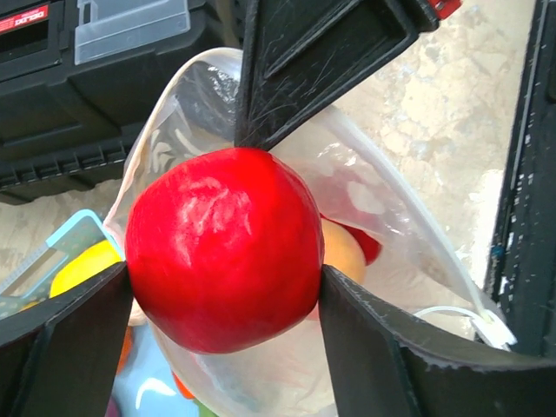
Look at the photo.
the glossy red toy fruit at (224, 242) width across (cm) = 7.1
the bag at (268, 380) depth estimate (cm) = 39.7
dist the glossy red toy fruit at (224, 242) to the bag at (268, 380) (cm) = 33.0
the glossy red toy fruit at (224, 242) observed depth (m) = 0.116
